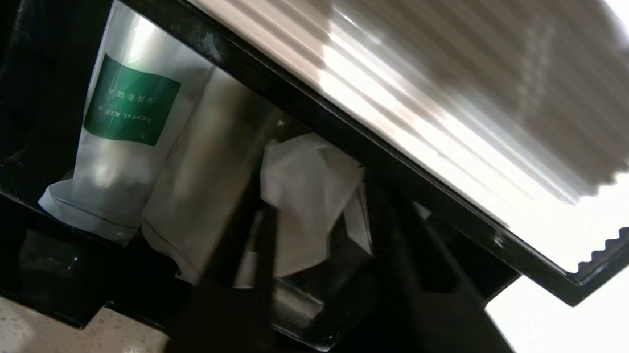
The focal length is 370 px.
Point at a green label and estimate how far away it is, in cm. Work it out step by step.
Pixel: (134, 95)
Opposite edges: (115, 140), (141, 72)
Size in the image = √((141 - 115)² + (140 - 72)²) = 73 px
Physical size ≈ 2.6 cm
Distance = focal length · physical size / size in the image = 370 · 2.6 / 73 = 13.2 cm
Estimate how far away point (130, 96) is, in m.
0.13
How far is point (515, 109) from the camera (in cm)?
9.3
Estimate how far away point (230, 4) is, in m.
0.08
